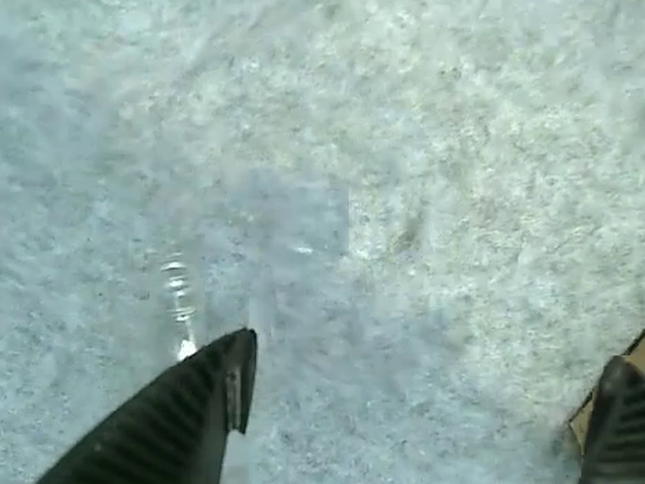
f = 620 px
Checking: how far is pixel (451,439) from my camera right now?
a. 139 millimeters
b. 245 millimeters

b. 245 millimeters

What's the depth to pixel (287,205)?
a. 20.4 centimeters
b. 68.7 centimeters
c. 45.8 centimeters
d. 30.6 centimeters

a. 20.4 centimeters

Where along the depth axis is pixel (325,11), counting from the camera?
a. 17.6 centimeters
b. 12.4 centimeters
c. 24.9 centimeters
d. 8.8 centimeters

a. 17.6 centimeters

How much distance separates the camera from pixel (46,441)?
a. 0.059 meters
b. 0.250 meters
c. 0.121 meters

b. 0.250 meters

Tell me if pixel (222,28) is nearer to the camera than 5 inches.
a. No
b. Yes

a. No

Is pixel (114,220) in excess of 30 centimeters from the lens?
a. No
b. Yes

a. No

